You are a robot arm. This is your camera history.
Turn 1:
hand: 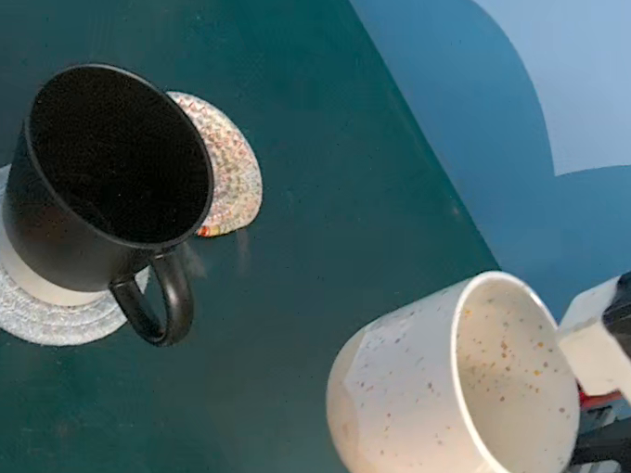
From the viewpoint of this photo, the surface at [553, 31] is 59 cm away.
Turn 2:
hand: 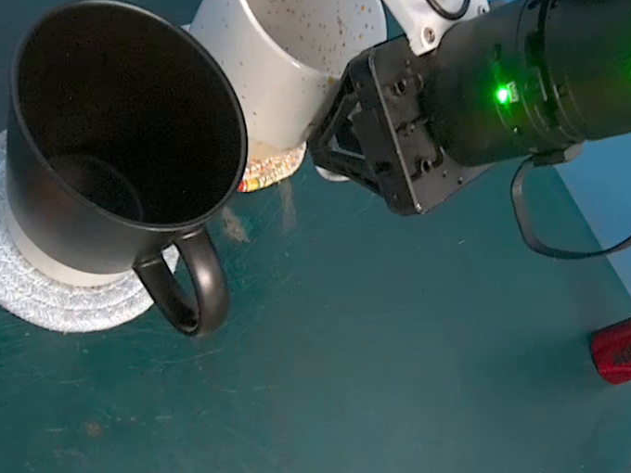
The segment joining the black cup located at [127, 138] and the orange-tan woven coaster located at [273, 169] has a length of 11 cm.
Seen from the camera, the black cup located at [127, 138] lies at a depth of 31 cm.
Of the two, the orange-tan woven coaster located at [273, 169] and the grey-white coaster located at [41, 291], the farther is the orange-tan woven coaster.
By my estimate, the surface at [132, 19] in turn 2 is 26 cm from the camera.
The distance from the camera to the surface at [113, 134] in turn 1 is 34 cm.
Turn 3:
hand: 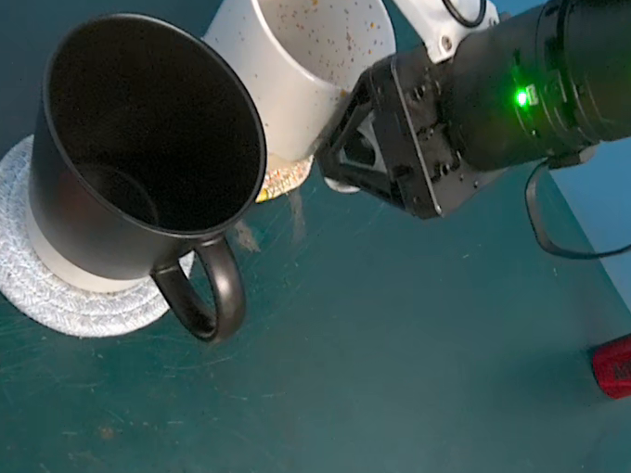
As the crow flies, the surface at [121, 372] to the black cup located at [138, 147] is 10 cm.
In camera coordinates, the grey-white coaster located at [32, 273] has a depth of 30 cm.
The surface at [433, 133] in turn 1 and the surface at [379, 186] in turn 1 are 14 cm apart.
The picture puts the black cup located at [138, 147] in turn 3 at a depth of 32 cm.
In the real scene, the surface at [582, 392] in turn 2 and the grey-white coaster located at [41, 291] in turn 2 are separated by 41 cm, point to point.
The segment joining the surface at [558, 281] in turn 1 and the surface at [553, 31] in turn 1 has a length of 23 cm.
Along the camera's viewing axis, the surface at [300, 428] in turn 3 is 35 cm out.
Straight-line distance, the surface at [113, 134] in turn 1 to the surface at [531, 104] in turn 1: 43 cm.
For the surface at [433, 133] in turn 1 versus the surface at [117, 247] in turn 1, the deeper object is the surface at [433, 133] in turn 1.
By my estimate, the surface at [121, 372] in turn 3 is 31 cm from the camera.
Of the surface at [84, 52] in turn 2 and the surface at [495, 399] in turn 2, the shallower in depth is the surface at [84, 52] in turn 2.
